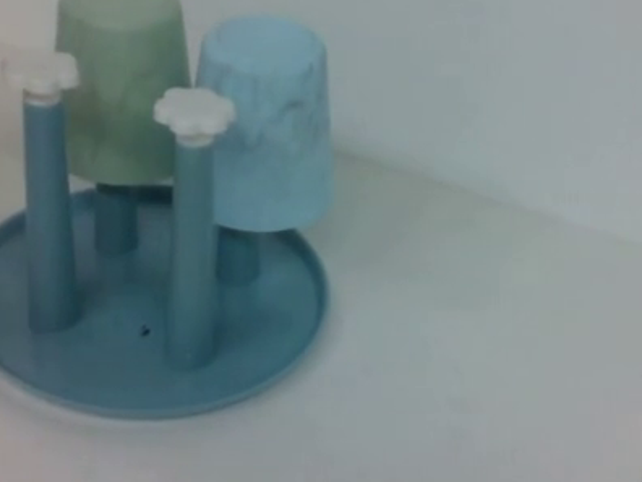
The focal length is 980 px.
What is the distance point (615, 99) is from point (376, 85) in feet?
0.457

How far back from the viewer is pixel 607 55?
0.517 meters

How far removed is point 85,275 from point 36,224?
69mm

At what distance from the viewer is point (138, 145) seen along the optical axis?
45.6 centimetres

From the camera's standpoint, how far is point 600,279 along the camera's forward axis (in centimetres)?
54.3

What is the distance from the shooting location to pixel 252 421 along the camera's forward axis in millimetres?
445

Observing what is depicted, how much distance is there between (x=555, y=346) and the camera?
1.639ft

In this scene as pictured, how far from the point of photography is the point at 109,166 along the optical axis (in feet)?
1.517

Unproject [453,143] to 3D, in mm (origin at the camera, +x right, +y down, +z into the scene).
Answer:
(79, -58, 586)

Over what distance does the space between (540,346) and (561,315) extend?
2.8cm

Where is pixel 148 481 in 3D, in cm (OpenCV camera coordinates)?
(-7.3, 10.1, 41.3)

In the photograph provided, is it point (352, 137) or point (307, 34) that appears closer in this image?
point (307, 34)

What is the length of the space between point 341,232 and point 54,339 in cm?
17.3

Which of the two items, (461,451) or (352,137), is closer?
(461,451)

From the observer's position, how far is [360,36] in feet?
1.891

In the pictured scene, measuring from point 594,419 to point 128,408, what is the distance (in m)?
0.216

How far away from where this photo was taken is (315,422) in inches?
17.60

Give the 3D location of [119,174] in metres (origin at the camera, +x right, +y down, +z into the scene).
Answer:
(-0.096, -0.032, 0.465)

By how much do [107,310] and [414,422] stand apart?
15.9cm

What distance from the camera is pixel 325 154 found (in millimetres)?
456
